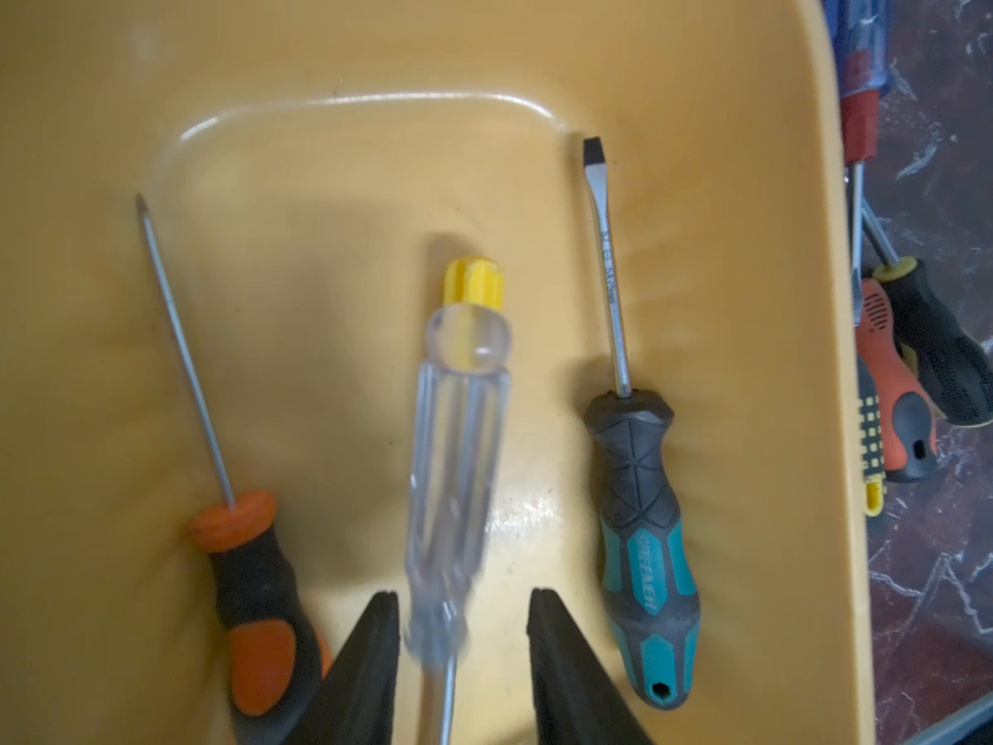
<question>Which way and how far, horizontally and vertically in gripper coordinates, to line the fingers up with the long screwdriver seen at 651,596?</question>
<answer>6 cm to the right; 3 cm down</answer>
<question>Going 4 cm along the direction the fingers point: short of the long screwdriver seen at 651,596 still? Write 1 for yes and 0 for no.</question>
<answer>0</answer>
